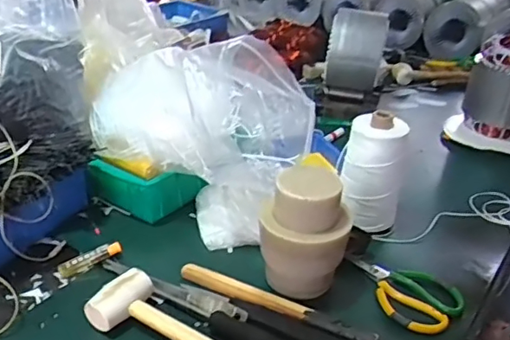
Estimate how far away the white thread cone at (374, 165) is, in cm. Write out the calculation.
Edges: (384, 110), (366, 232)
Real size ≈ 18.5 cm
Size in pixels = √((384 - 366)² + (232 - 110)²) = 123 px
Focal length ≈ 540 px
Distance from the camera = focal length × real size / size in pixels = 540 × 18.5 / 123 = 81.2 cm
